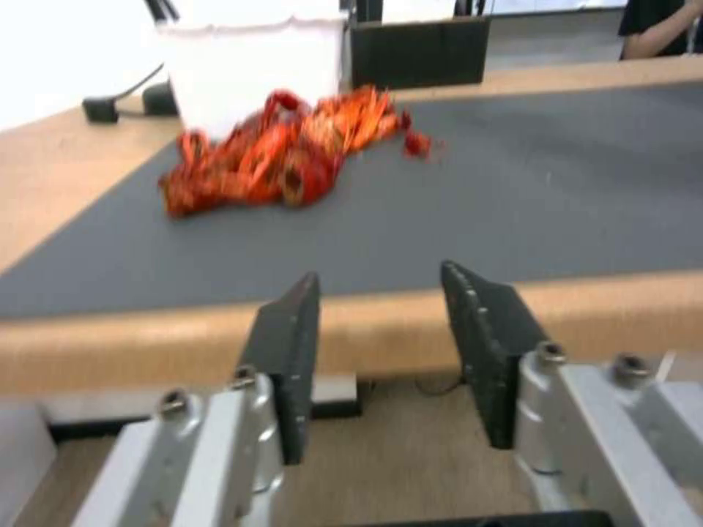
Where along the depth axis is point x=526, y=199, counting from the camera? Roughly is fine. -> 9in.
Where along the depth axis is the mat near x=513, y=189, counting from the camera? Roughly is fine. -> 10in.
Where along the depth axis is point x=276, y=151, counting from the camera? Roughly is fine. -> 10in.
